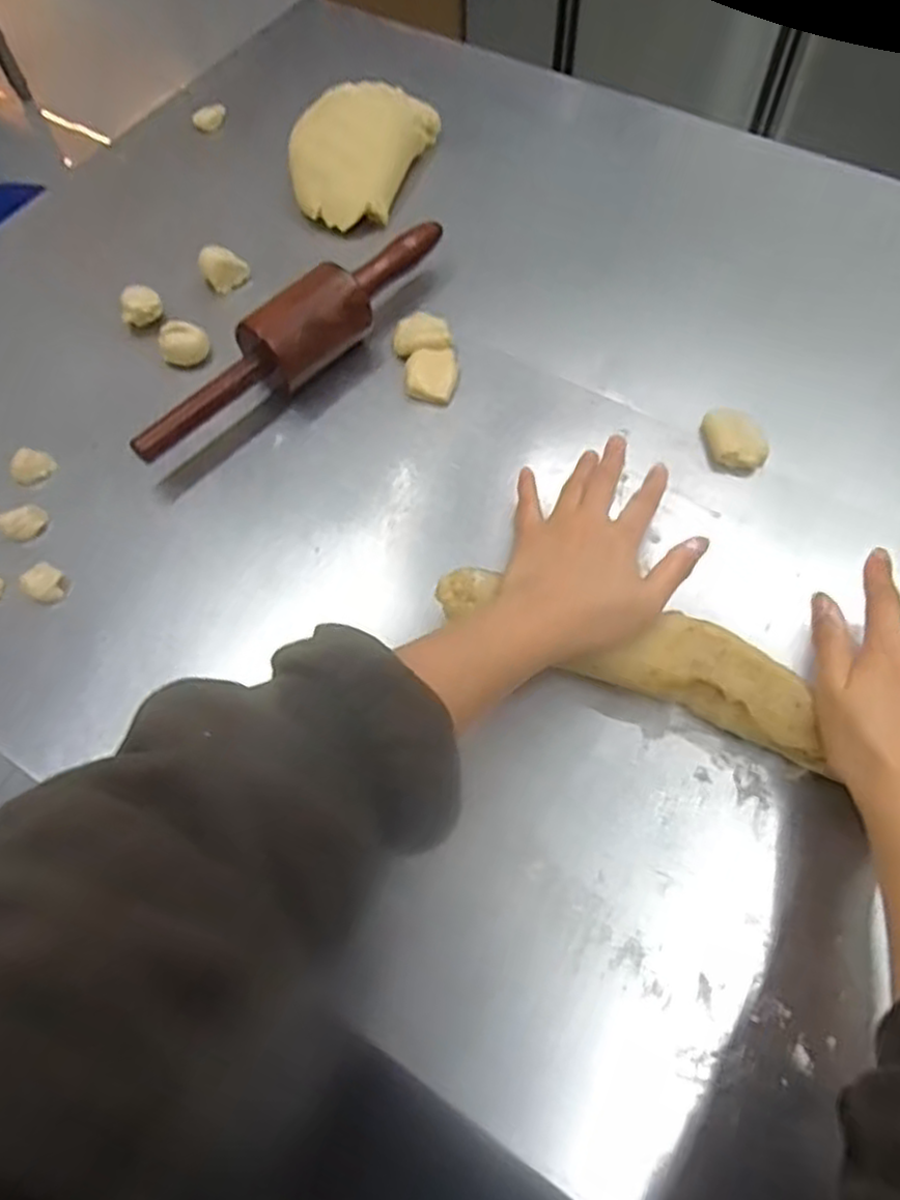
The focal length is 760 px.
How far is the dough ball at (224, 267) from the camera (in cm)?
63.0
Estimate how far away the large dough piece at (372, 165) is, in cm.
67.3
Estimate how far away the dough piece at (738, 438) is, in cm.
53.6
